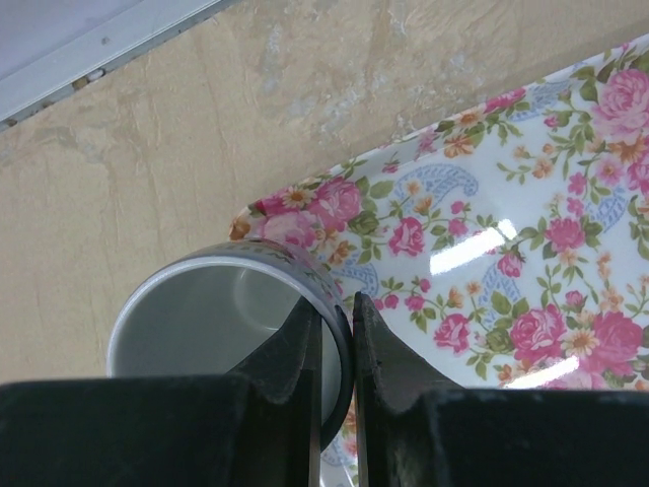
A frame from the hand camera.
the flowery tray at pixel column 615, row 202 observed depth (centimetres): 20
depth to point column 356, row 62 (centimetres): 22
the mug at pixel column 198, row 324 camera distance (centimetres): 16
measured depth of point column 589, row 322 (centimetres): 21
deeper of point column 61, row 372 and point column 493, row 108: point column 61, row 372
